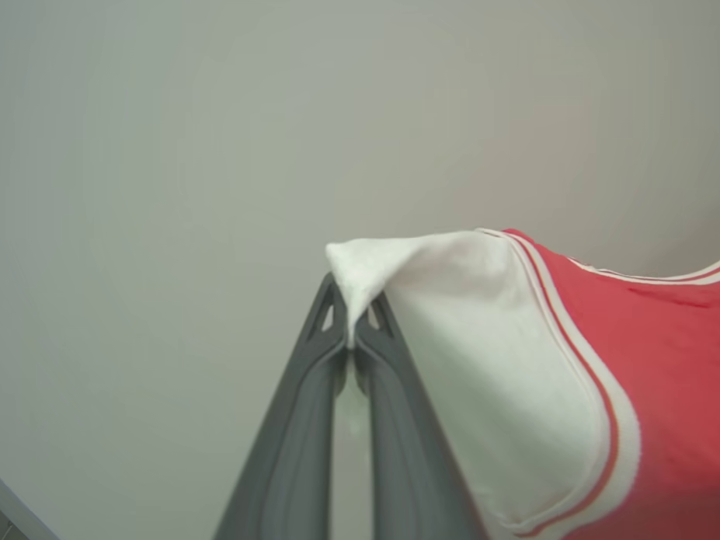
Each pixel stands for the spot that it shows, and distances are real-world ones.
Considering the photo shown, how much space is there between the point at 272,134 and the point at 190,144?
0.073 metres

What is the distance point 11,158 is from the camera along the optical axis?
0.299 m

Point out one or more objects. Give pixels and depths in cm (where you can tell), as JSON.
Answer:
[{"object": "plain pale wall", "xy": [148, 144], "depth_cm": 31.5}, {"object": "garment", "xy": [707, 377]}]

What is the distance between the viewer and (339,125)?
336 mm

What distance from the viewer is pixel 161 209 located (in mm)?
327

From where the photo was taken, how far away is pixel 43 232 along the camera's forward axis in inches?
12.32

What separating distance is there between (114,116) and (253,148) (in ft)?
0.402

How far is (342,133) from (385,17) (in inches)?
4.10

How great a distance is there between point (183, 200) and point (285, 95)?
0.427 ft

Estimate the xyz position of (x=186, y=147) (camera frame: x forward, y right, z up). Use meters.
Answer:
(0.321, -0.154, 0.109)

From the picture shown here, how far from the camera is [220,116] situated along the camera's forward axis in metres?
0.317

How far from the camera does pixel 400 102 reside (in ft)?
1.125

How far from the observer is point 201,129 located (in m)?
0.319

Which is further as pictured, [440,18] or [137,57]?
[440,18]

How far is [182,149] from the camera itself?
0.321 meters

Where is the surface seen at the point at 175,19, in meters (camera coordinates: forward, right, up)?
(0.295, -0.155, 0.212)
